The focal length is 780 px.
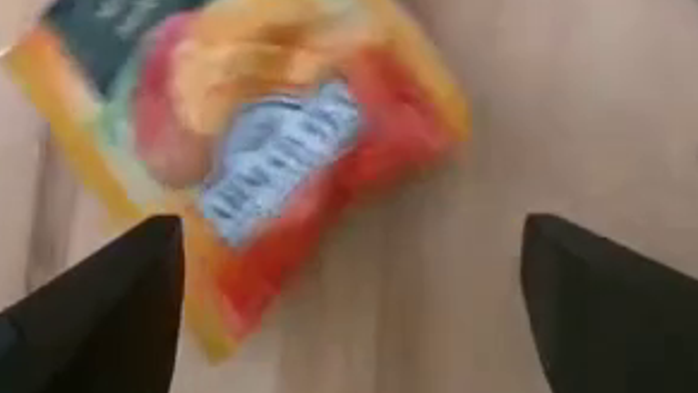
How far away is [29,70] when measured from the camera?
0.452 ft

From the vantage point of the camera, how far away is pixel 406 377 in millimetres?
133

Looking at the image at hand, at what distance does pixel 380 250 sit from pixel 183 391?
4.5cm

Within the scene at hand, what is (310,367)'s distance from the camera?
0.137 m

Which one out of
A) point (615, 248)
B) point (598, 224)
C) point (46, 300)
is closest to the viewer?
point (46, 300)

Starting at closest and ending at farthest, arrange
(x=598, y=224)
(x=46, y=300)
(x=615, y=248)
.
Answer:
(x=46, y=300) → (x=615, y=248) → (x=598, y=224)

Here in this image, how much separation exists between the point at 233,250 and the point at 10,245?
52mm

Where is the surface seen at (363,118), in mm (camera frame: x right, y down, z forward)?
(2, -12, 123)

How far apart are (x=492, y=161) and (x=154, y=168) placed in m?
0.057

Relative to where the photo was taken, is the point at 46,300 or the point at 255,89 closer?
the point at 46,300

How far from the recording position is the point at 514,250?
0.129 meters

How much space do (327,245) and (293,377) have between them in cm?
2.4

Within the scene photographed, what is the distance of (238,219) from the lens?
0.420 feet

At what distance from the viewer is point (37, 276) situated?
14.8 centimetres

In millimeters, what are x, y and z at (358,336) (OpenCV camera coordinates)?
(1, 23, 135)

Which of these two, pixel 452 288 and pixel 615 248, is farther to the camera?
pixel 452 288

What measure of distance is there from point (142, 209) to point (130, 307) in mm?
54

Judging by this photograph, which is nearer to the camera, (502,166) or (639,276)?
(639,276)

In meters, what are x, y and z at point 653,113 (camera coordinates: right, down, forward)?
(0.047, -0.013, 0.123)

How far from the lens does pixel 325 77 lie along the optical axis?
0.407 ft

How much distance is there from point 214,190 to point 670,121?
0.073m

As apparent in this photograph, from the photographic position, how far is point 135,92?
5.20 inches

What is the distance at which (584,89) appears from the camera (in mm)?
125
